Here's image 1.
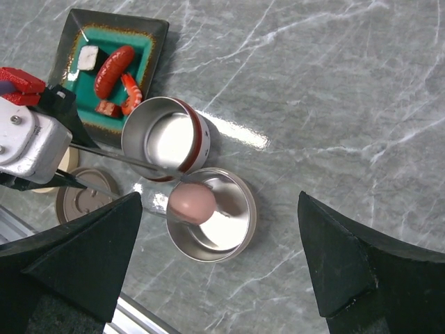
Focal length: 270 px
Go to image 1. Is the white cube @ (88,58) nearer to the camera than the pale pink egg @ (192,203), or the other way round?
pale pink egg
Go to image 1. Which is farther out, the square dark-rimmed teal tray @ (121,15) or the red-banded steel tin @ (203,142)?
square dark-rimmed teal tray
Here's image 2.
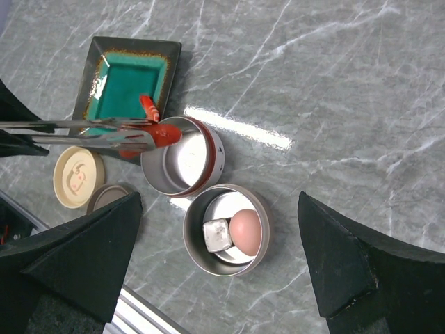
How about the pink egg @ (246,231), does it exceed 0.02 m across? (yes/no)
Yes
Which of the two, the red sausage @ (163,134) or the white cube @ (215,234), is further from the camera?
white cube
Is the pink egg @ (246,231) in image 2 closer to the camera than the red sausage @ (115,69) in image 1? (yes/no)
Yes
